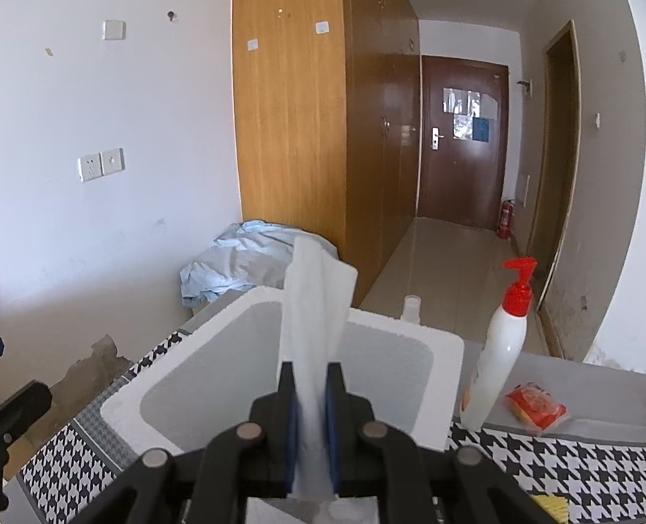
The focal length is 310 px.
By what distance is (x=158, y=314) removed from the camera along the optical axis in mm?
1177

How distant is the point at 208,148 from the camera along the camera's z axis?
4.228 feet

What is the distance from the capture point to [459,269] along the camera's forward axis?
239.5 cm

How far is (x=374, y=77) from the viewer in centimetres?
145.9

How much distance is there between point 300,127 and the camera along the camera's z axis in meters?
1.29

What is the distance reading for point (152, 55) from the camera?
2.831 feet

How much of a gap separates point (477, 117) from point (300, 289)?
3.72 m

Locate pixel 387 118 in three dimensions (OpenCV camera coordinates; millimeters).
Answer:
(423, -942, 1819)

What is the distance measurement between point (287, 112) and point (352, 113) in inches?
11.33

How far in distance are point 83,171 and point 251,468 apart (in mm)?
1109

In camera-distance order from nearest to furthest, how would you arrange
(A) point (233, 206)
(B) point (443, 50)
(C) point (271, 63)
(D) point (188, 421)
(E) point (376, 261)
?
(D) point (188, 421), (C) point (271, 63), (A) point (233, 206), (E) point (376, 261), (B) point (443, 50)

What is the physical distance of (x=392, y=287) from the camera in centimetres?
211.6

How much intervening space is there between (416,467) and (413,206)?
358.0cm

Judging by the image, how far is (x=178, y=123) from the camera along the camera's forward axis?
1.09 metres

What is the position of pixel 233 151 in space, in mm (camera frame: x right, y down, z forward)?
(-444, -567, 1446)

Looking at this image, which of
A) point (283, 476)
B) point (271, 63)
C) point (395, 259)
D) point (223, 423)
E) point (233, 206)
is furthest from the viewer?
point (395, 259)

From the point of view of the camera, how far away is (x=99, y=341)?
0.91 m

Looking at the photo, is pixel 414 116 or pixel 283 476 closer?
pixel 283 476

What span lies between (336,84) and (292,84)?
8.24 inches

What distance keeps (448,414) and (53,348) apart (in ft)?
3.84

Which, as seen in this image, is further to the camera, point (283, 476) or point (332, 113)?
point (332, 113)

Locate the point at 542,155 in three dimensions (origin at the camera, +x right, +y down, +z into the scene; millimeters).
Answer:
(1847, -946, 2001)

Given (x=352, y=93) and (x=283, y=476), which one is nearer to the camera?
(x=283, y=476)
